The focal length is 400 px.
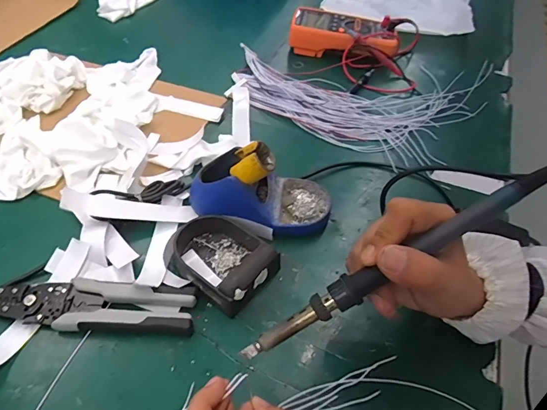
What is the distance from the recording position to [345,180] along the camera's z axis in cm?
51.2

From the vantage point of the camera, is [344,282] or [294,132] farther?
[294,132]

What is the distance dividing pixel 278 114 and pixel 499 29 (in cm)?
50.2

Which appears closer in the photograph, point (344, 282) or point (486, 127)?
point (344, 282)

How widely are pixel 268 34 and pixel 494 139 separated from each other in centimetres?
42.7

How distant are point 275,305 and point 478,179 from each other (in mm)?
326

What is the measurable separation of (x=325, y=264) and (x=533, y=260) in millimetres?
185

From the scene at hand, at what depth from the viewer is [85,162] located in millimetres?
484

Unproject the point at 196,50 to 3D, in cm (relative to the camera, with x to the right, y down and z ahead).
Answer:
(-14.0, -28.2, 71.6)

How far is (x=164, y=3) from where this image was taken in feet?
2.63

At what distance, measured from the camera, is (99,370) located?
343 millimetres

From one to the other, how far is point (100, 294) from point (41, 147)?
0.23 metres

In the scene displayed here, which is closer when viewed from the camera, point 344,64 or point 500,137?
point 500,137

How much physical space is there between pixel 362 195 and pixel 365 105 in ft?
0.58

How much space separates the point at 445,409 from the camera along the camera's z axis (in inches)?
13.31

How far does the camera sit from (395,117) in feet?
1.92

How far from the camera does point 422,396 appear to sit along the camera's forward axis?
1.125 feet

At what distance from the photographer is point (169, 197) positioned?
46.9 cm

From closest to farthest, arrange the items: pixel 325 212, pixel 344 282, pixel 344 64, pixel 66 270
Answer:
pixel 344 282, pixel 66 270, pixel 325 212, pixel 344 64

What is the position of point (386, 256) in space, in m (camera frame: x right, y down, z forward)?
(0.071, 0.033, 0.257)

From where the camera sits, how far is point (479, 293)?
317 millimetres

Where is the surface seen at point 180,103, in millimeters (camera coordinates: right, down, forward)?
(-141, -153, 591)

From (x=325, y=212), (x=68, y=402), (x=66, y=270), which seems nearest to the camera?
(x=68, y=402)
